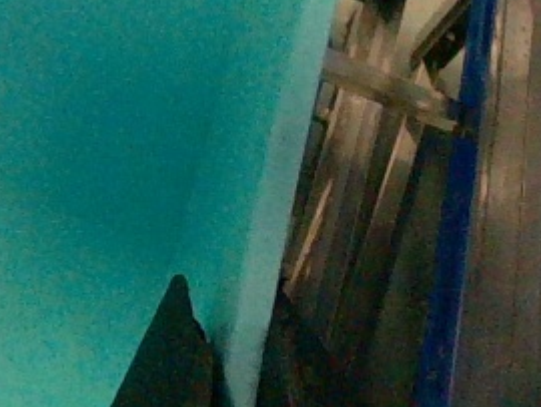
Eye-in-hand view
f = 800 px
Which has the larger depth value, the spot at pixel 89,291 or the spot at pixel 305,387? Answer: the spot at pixel 89,291
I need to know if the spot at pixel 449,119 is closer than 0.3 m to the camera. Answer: no
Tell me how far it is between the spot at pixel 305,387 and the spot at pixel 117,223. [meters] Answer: 0.109 m
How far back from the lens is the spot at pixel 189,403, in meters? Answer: 0.078 m
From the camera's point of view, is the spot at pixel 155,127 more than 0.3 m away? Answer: no
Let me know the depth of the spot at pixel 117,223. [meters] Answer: 0.183 m
